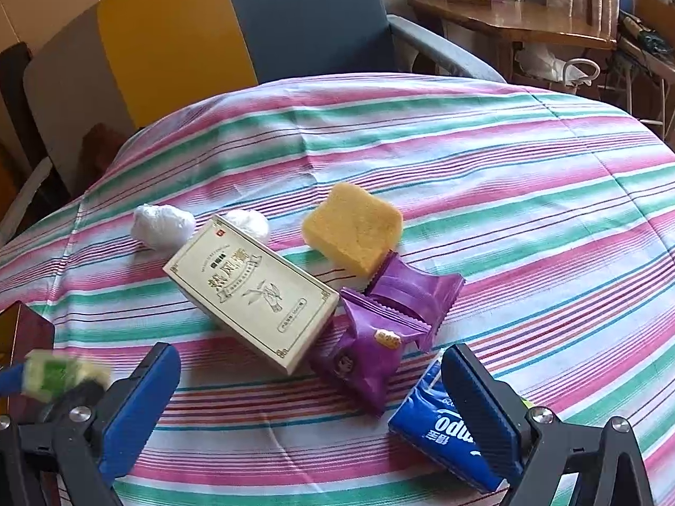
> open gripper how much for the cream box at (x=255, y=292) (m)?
~0.050 meters
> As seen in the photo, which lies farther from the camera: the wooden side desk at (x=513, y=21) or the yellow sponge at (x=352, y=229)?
the wooden side desk
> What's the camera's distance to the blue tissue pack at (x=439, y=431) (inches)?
~5.3 inches
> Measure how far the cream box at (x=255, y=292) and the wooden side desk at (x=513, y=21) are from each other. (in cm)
~88.2 centimeters
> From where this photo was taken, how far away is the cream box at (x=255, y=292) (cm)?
~17.8 centimeters
